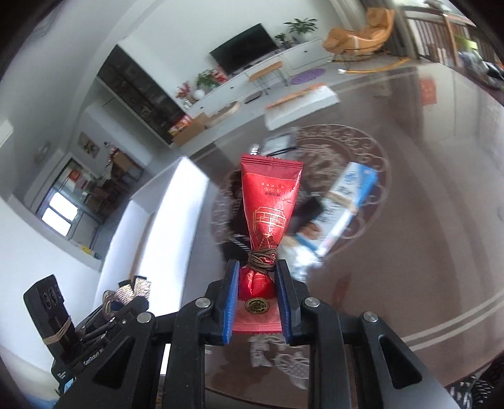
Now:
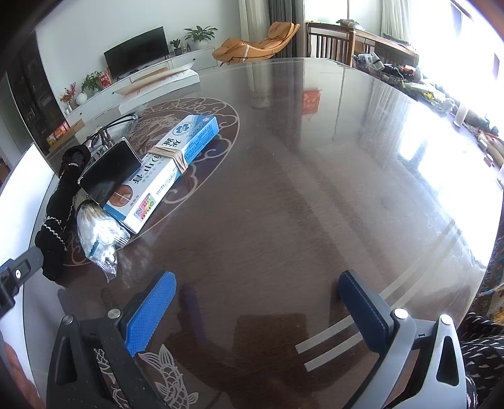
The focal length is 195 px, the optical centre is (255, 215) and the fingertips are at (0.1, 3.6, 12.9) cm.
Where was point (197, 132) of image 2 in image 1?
[362, 185]
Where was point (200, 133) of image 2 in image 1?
[365, 185]
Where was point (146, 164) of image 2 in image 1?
[327, 208]
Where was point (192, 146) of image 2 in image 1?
[360, 195]
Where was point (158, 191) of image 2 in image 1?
[339, 231]
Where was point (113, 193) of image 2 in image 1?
[302, 227]
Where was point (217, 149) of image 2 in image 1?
[375, 195]
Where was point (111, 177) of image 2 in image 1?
[298, 214]
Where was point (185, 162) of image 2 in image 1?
[356, 208]
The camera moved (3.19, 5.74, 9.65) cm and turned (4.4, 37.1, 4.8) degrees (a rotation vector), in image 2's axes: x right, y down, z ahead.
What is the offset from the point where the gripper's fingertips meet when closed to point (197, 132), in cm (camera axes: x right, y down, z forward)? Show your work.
Same point in image 1: (362, 185)
Lens distortion: large, but it mostly cancels out here
Without the rotation = (362, 185) rotated by (-4.4, -37.1, -4.8) degrees = (224, 200)
Disparity in y = 200 - 132 = 68 px
Pixels from centre = 200 - 215 = -15 px
Depth = (focal length · move down - pixels from centre · move ahead) / disparity = (195 · 5.74 - (-15) · 9.65) / 68 = (1119.3 - (-144.75)) / 68 = 1264.05 / 68 = 18.6 cm
Right of the camera ≈ -6.1 cm
Down from the camera ≈ -8.8 cm
Offset = (right, down, depth) - fingertips = (-6.1, -8.8, 18.6) - (0.1, 3.6, 12.9) = (-6.2, -12.4, 5.7) cm
If I closed now, would that point be between the fingertips? no
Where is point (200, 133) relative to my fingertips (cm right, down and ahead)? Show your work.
Same point in image 1: (365, 185)
Lens distortion: large, but it mostly cancels out here
Without the rotation = (365, 185) rotated by (-4.4, -37.1, -4.8) degrees = (227, 200)
Disparity in y = 200 - 133 = 67 px
Pixels from centre = 200 - 215 = -15 px
Depth = (focal length · move down - pixels from centre · move ahead) / disparity = (195 · 5.74 - (-15) · 9.65) / 67 = (1119.3 - (-144.75)) / 67 = 1264.05 / 67 = 18.9 cm
Right of the camera ≈ -5.8 cm
Down from the camera ≈ -8.8 cm
Offset = (right, down, depth) - fingertips = (-5.8, -8.8, 18.9) - (0.1, 3.6, 12.9) = (-5.9, -12.4, 6.0) cm
If I closed now, would that point be between the fingertips? no
